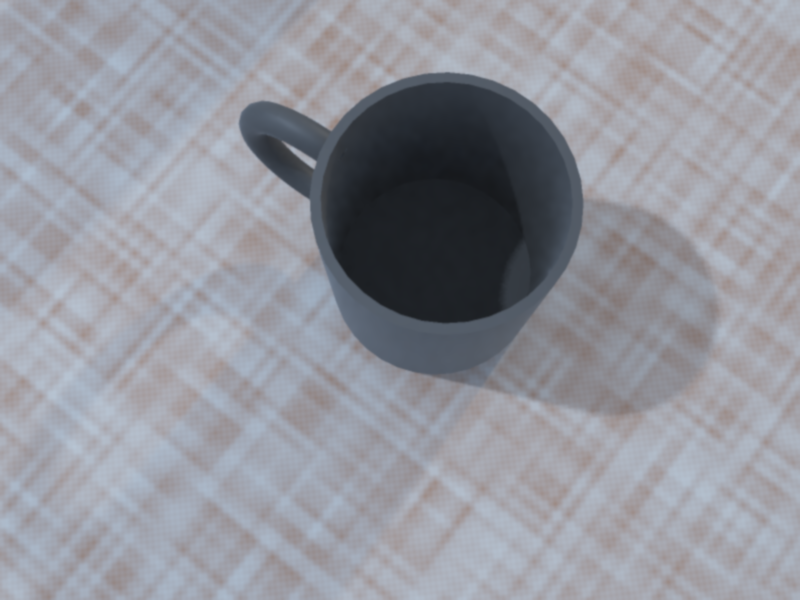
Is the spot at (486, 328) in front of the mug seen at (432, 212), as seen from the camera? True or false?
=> true
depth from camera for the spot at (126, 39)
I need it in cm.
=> 35.4
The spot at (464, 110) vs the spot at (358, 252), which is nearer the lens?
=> spot at (464, 110)
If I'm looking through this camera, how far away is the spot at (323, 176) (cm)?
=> 25.3
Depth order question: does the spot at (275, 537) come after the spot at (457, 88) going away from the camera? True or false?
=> true
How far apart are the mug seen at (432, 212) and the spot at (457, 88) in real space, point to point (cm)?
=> 8.0
